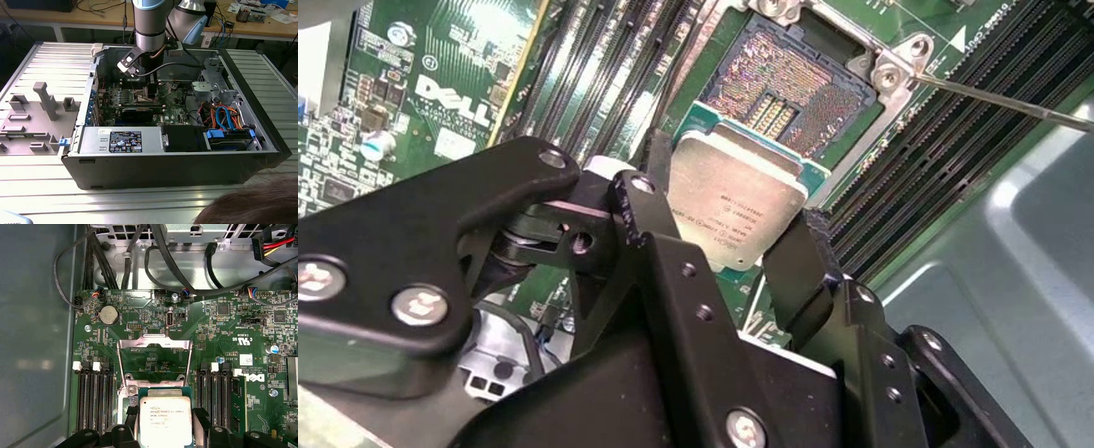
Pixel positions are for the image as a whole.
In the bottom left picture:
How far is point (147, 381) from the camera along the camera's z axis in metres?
0.19

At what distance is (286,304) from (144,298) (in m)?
0.15

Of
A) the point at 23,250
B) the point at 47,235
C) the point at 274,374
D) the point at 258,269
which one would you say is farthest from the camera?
the point at 258,269

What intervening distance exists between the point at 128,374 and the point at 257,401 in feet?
0.44

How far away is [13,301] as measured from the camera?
12.2 cm

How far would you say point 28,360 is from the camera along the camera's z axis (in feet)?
0.45

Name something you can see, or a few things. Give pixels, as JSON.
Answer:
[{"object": "cpu cover", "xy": [155, 339]}]

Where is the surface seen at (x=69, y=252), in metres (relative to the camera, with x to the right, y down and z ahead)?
(-0.085, -0.091, 0.193)

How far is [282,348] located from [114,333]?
0.581 ft

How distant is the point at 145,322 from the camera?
0.20m

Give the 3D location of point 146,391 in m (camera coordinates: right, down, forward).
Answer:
(-0.002, 0.045, 0.158)

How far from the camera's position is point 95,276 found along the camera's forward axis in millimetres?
225

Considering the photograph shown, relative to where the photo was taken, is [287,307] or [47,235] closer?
[47,235]

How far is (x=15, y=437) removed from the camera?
12.6 cm

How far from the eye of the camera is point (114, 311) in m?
0.20

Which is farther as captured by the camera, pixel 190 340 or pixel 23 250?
pixel 190 340

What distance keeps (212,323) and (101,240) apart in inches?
6.39

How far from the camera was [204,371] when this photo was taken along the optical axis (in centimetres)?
18.3
